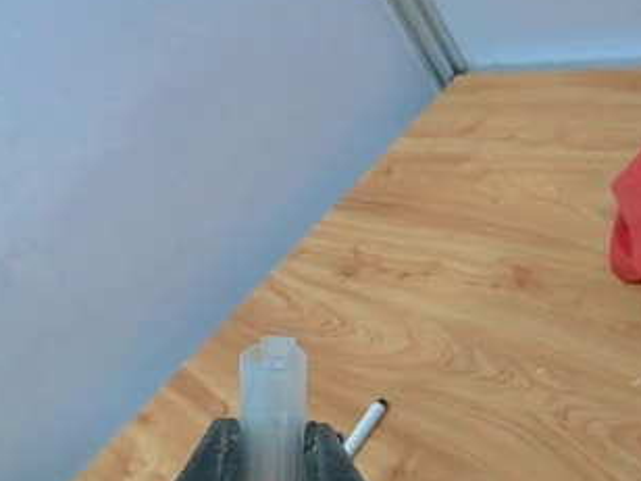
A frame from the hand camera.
**Question:** Please report the distance between the lens and the spot at pixel (3, 242). Answer in cm. A rough figure will do.
**Answer:** Around 73 cm

**Question:** How far would I have to move to get from the spot at pixel (356, 396) to the spot at pixel (471, 190) in a straight line? Answer in cm. A rough figure will do.
**Answer:** Around 23 cm

**Question:** How far back from the lens is the spot at pixel (356, 396)? Answer in cm. A rough figure will do.
**Answer:** Around 60 cm

**Question:** How far is the spot at pixel (471, 190) from where the picture was taken? Answer in cm. A rough figure will do.
**Answer:** Around 73 cm

